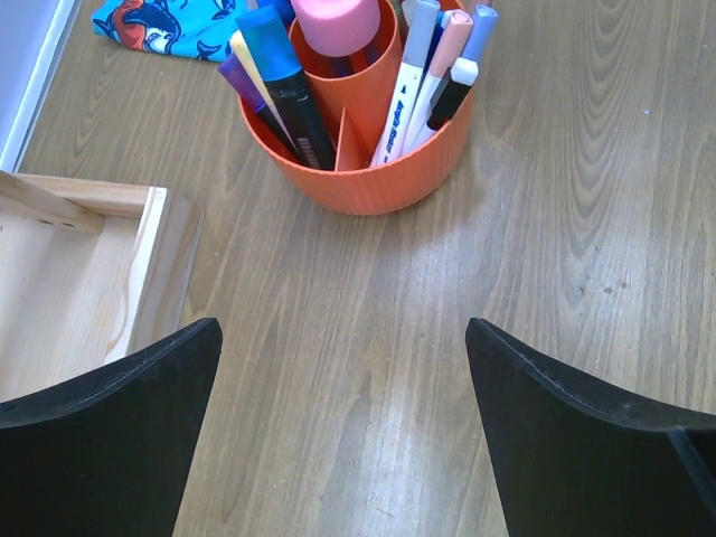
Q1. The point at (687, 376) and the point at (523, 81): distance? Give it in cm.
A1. about 24.0 cm

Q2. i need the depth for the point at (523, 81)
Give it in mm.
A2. about 341 mm

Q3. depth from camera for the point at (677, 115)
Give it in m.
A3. about 0.311 m

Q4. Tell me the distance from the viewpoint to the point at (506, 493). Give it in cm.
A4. about 11.1 cm

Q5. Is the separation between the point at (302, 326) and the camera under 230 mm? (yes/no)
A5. no

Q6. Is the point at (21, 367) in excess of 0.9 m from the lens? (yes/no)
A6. no

